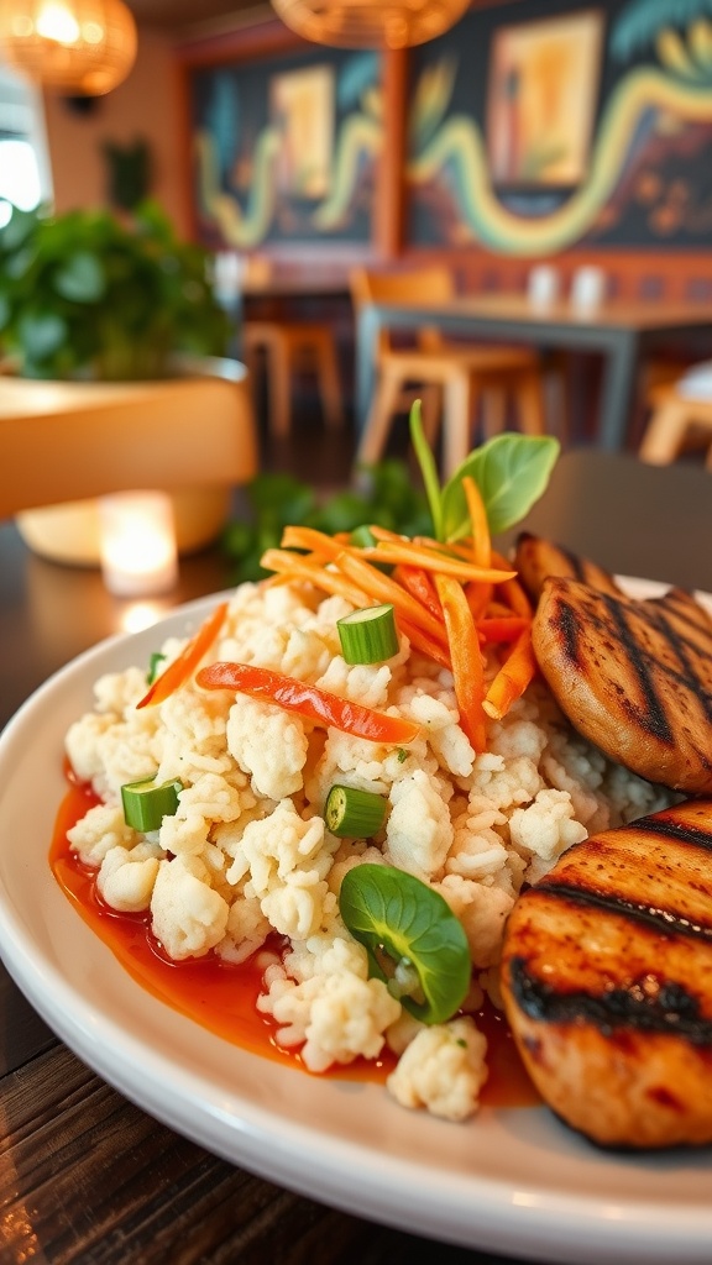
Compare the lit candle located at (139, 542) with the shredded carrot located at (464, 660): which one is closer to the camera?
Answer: the shredded carrot
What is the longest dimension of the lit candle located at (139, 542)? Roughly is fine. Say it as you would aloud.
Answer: six centimetres
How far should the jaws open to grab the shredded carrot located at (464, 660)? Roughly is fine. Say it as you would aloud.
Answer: one centimetre
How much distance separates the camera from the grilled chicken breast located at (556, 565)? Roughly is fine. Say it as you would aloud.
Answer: thirty-eight centimetres
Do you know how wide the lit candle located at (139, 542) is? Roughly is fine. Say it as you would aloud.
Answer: four centimetres
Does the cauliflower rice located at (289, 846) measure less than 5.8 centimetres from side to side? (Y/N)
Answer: N
